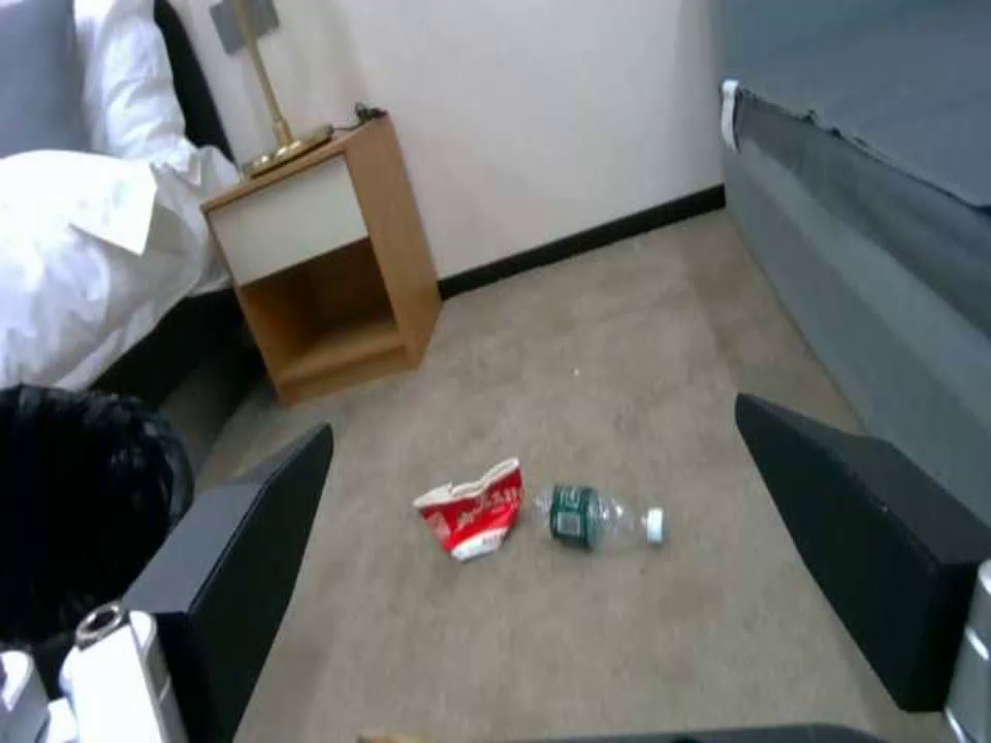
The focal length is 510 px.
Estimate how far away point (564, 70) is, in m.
1.291
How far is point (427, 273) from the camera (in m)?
1.456
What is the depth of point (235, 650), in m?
0.083
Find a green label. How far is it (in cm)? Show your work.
Position in the image: (576, 502)
Edge pixels: (551, 513), (596, 518)
Span in pixels = √((596 − 551)² + (518 − 513)²) = 45 px
Physical span ≈ 6.0 cm
Distance = focal length × physical span ÷ span in pixels = 510 × 6.0 ÷ 45 = 68.0 cm
